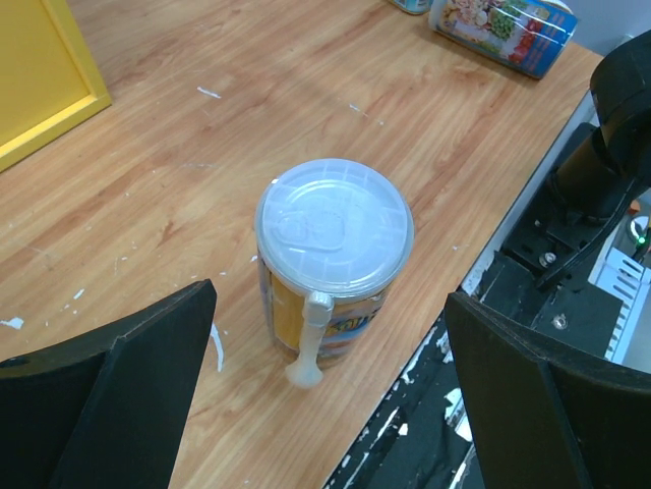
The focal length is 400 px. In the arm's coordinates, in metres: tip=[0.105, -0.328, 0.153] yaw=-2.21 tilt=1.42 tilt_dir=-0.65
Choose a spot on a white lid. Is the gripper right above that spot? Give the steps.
White lid: at (333, 221)
Spot straight below the gripper: (329, 300)
Offset right in the picture ≈ 0.001 m
Offset up in the picture ≈ 0.033 m
Picture right, in the arm's axes = (cos(yaw), sin(yaw)) = (cos(-2.21), sin(-2.21)) = (-0.597, -0.803)
Picture up, in the arm's axes = (-sin(yaw), cos(yaw)) = (0.803, -0.597)
Move = offset right × picture right + offset up × picture up = 0.001 × (-0.597, -0.803) + 0.033 × (0.803, -0.597) = (0.026, -0.021) m
New position = tip + move = (0.105, -0.328) + (0.026, -0.021) = (0.131, -0.349) m
Length of the move = √(0.026² + (-0.021)²) = 0.033 m
Lined up (within 0.02 m)? 0.033 ≥ 0.02, so no
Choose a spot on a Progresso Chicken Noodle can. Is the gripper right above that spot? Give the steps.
Progresso Chicken Noodle can: at (523, 35)
Spot straight below the gripper: (329, 300)
Offset right in the picture ≈ 0.199 m
Offset up in the picture ≈ 0.345 m
Picture right, in the arm's axes = (cos(yaw), sin(yaw)) = (cos(-2.21), sin(-2.21)) = (-0.597, -0.803)
Picture up, in the arm's axes = (-sin(yaw), cos(yaw)) = (0.803, -0.597)
Move = offset right × picture right + offset up × picture up = 0.199 × (-0.597, -0.803) + 0.345 × (0.803, -0.597) = (0.158, -0.366) m
New position = tip + move = (0.105, -0.328) + (0.158, -0.366) = (0.263, -0.694) m
Length of the move = √(0.158² + (-0.366)²) = 0.399 m
Lined up (within 0.02 m)? 0.399 ≥ 0.02, so no
